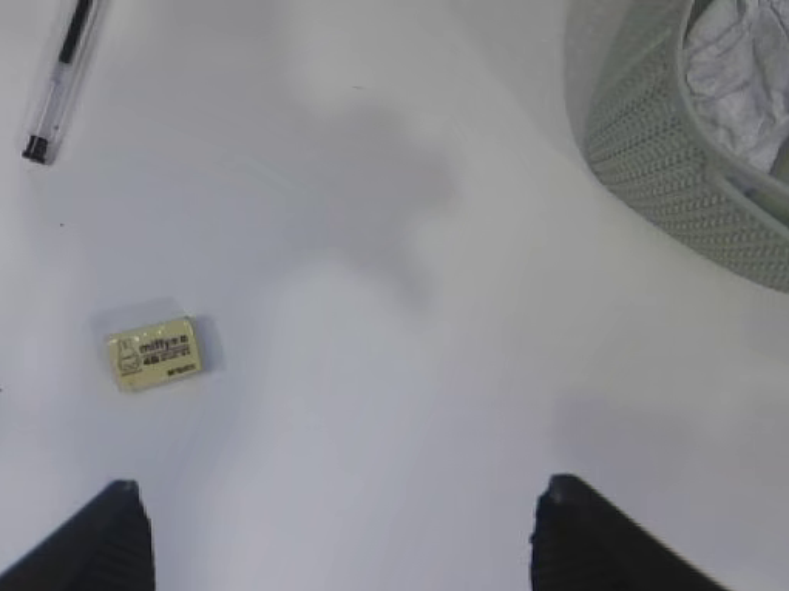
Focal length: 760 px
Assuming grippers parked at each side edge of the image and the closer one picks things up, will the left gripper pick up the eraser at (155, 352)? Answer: Yes
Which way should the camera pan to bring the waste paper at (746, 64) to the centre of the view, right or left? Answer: Right
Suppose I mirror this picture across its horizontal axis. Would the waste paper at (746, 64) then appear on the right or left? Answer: Right
